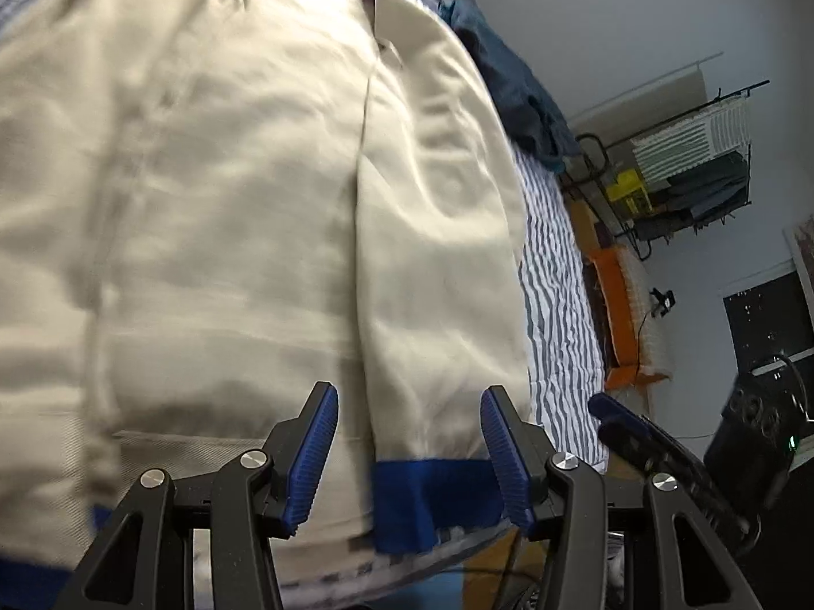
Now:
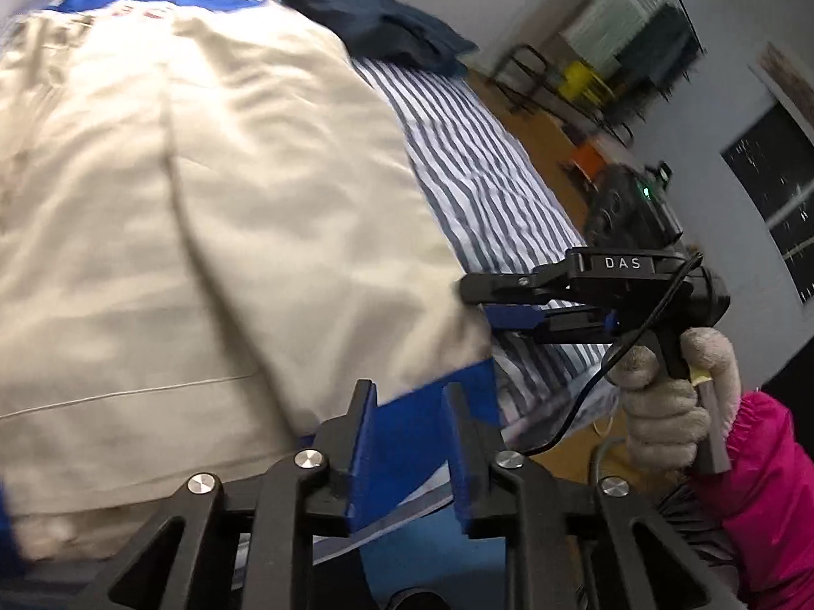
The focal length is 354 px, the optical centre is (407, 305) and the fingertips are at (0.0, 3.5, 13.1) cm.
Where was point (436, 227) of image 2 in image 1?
[525, 332]
